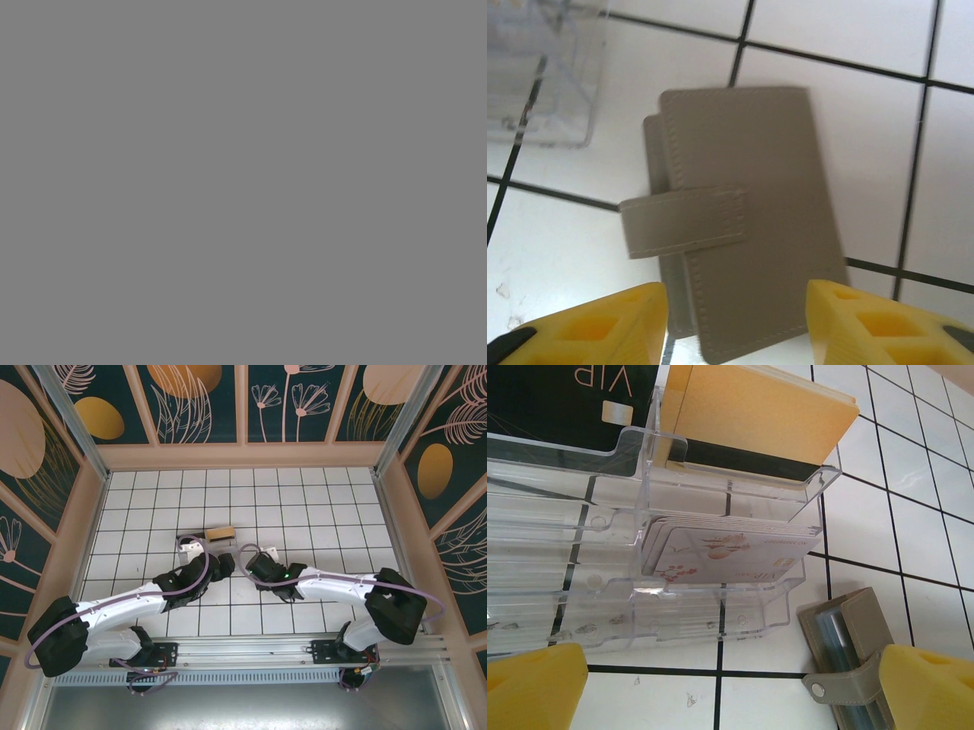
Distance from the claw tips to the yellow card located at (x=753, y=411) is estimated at 4in.
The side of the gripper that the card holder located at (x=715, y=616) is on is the left.
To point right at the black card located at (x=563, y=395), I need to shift 2in to the left and 3in up.
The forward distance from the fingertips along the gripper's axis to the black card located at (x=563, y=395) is 2in.
